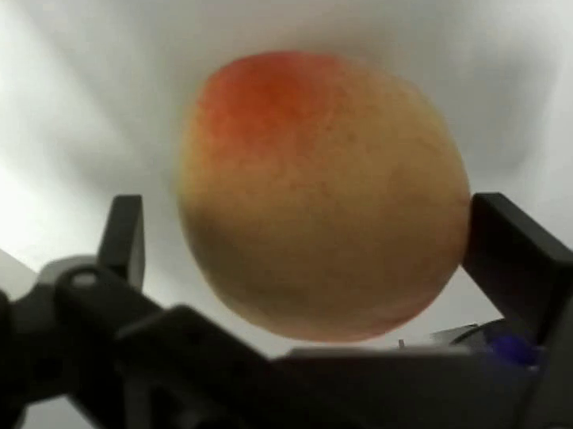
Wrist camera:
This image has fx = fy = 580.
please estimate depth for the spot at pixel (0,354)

9.6 cm

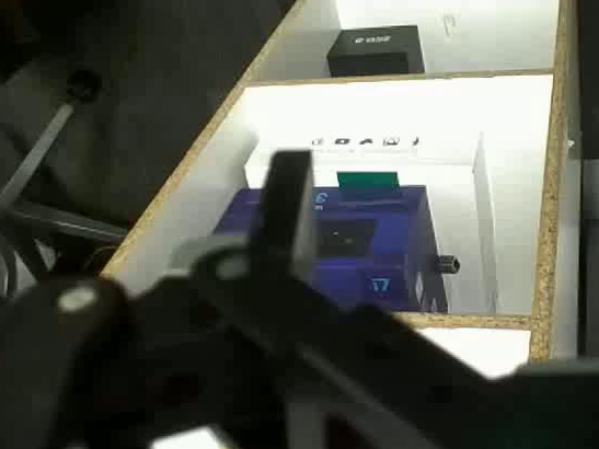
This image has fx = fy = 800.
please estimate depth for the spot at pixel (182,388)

11.3 cm

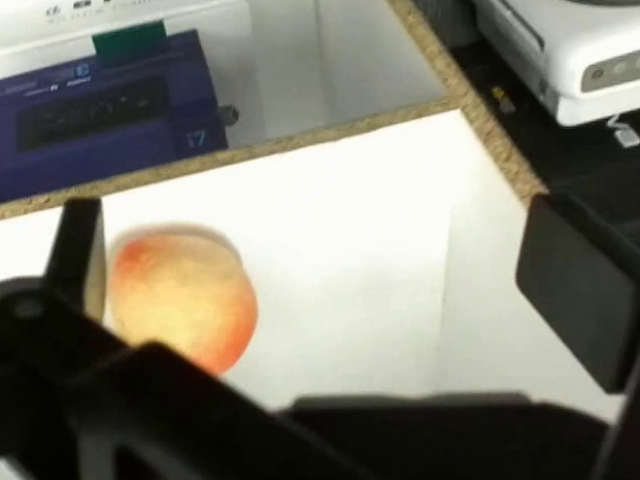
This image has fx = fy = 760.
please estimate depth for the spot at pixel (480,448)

9.3 cm

